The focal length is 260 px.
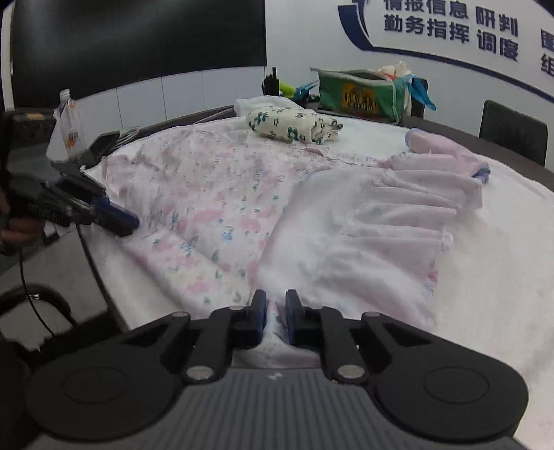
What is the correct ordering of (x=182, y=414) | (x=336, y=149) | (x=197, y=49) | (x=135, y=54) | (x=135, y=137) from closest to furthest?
(x=182, y=414), (x=336, y=149), (x=135, y=137), (x=135, y=54), (x=197, y=49)

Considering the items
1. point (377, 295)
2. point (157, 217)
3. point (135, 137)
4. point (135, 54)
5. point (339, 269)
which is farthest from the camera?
point (135, 54)

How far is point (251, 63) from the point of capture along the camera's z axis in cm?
217.3

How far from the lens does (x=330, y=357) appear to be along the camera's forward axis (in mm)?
62

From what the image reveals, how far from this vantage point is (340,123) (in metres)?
0.491

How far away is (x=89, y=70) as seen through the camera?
3.956 ft

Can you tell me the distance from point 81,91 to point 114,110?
13.56 inches

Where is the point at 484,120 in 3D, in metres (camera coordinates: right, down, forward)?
(1.268, -0.712, 1.084)

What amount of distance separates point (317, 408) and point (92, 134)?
7.194ft

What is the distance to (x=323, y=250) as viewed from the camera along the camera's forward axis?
207mm

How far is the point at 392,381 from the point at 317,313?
49 millimetres

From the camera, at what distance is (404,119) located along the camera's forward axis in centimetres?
78.5

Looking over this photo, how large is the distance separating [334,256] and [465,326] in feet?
0.383

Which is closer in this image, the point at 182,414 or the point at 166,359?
the point at 182,414

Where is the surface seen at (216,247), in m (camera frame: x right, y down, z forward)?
(-0.049, 0.009, 0.204)

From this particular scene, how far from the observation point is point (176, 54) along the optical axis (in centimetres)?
164.3

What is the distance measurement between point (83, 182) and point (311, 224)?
26.1cm

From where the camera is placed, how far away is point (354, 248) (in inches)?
7.86

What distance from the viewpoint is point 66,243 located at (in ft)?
4.640

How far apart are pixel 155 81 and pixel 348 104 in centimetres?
174.6

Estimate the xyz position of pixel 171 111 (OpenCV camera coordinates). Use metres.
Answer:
(-0.916, -1.067, 1.889)

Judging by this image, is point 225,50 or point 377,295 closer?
point 377,295

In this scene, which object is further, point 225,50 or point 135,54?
point 225,50
